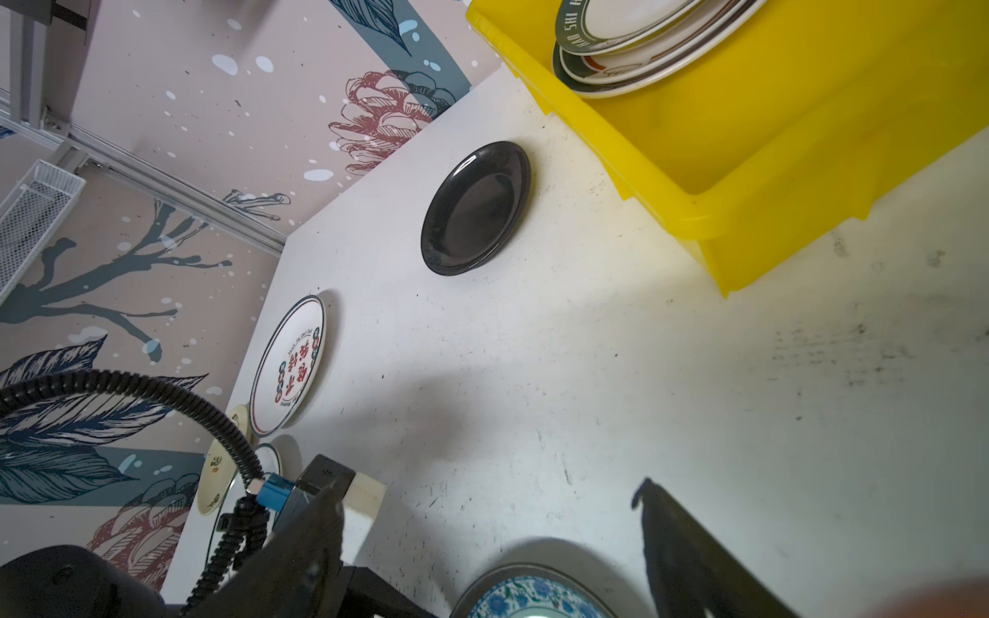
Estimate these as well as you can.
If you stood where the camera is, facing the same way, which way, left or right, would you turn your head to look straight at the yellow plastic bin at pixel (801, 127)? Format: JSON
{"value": "right"}
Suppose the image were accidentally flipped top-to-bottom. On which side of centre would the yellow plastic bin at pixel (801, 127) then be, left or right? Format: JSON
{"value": "right"}
